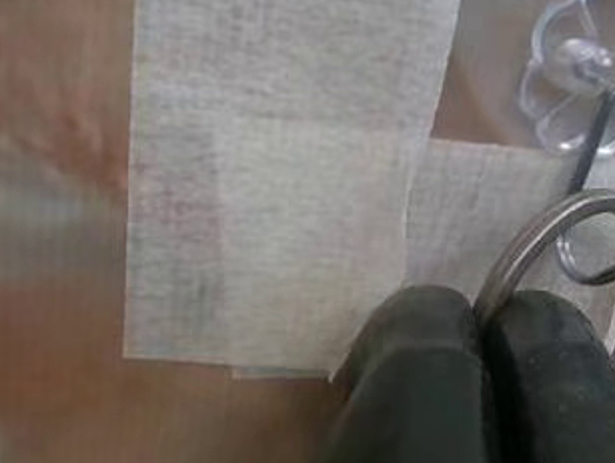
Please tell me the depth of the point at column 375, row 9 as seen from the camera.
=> Approximately 8.9 cm
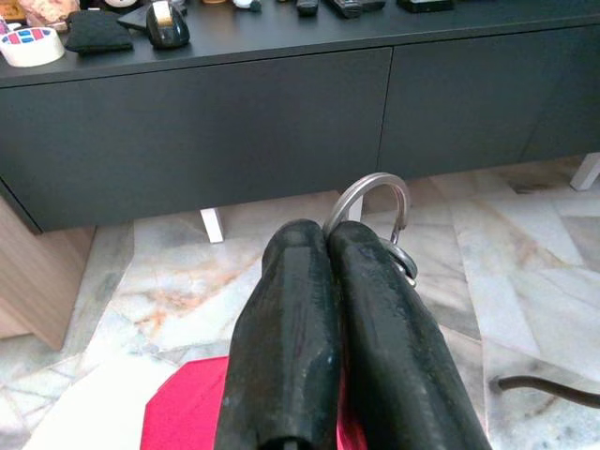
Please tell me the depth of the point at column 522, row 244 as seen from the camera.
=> Approximately 101.7 cm
